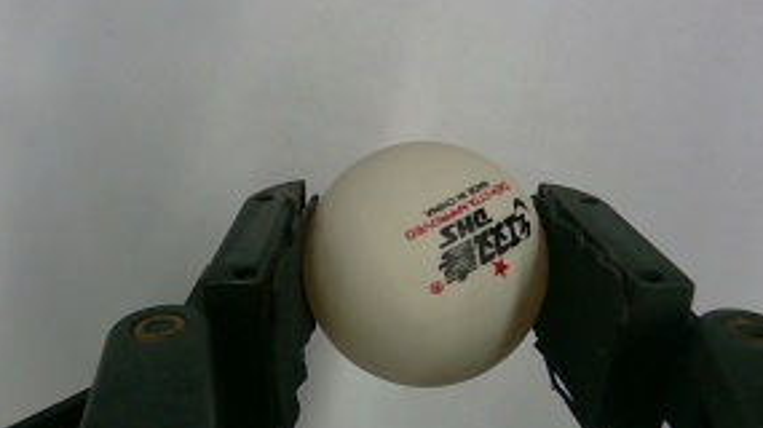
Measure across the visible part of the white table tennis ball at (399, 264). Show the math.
Real span ~ 3.3 cm
Edge pixels: (303, 264), (547, 264)
Span in pixels = 547 - 303 = 244 px
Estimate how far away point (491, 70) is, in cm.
18.9
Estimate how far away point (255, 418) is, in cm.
7.0
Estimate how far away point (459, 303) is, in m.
0.070
